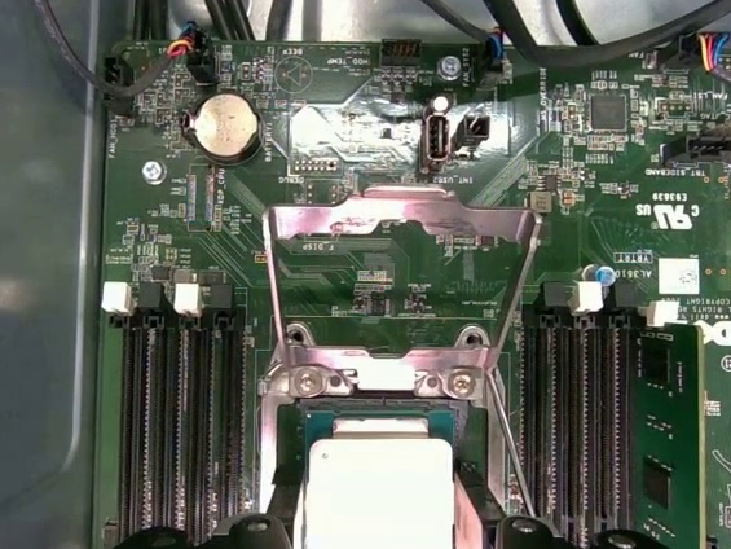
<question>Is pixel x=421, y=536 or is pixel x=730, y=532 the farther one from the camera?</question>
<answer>pixel x=730, y=532</answer>
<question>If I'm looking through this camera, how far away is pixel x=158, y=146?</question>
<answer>16.2 cm</answer>
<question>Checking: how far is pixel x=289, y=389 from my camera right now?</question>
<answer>15.7 cm</answer>
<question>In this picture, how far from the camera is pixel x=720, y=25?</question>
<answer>17.9 cm</answer>
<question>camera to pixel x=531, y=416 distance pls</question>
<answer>16.1 cm</answer>
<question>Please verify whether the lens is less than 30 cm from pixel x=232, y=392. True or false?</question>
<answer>true</answer>
